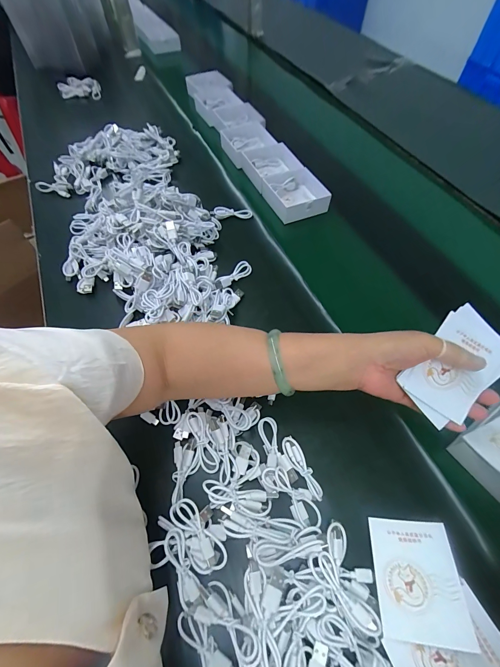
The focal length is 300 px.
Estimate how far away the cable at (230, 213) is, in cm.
55.8
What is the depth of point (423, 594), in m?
0.274
